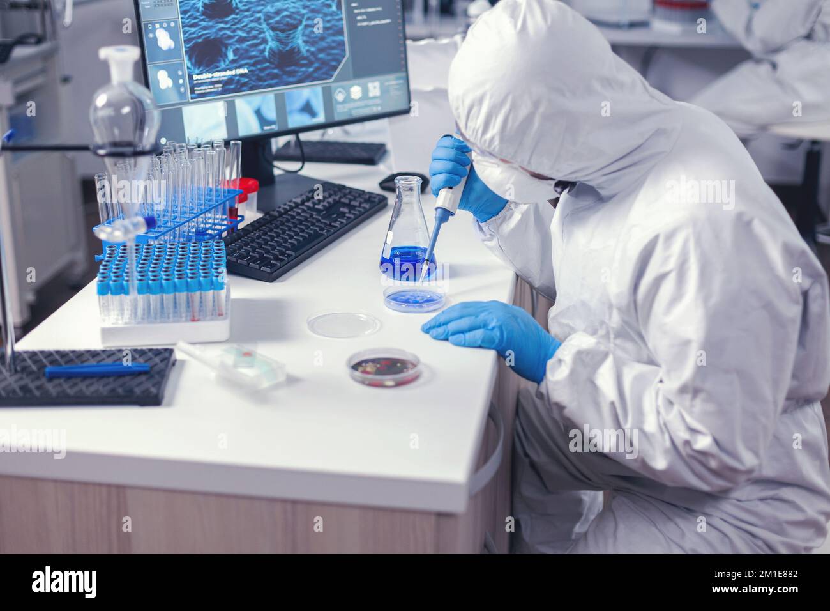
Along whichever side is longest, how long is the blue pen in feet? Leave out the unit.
0.4
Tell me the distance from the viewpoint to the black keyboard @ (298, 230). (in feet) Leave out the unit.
6.8
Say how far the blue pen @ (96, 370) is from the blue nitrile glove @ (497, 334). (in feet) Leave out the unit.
1.7
